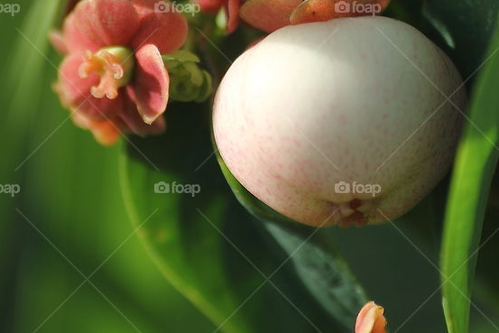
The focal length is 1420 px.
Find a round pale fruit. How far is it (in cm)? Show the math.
Location: (340, 119)
Edges: (214, 132), (463, 106)
Size in the image = √((463 - 214)² + (132 - 106)²) = 250 px
Physical size ≈ 1.5 cm
Depth = focal length · physical size / size in the image = 1420 · 1.5 / 250 = 8.5 cm
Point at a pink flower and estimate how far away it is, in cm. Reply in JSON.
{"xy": [118, 62], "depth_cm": 9.6}
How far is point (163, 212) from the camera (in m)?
0.102
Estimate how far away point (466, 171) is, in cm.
8.0
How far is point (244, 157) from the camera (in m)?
0.088
